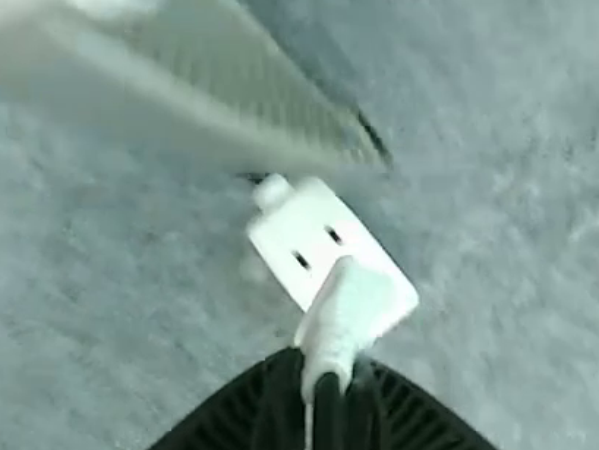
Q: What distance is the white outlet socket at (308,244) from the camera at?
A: 19 centimeters
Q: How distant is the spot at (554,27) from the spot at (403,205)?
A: 8 centimeters
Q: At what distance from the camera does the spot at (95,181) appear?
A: 21 centimeters
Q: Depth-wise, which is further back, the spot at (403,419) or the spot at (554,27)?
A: the spot at (554,27)
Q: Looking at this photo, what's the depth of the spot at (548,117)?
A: 21 centimeters
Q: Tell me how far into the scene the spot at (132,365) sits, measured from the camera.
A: 21 centimeters
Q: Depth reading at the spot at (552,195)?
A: 21 centimeters
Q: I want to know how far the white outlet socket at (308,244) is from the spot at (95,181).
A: 7 centimeters
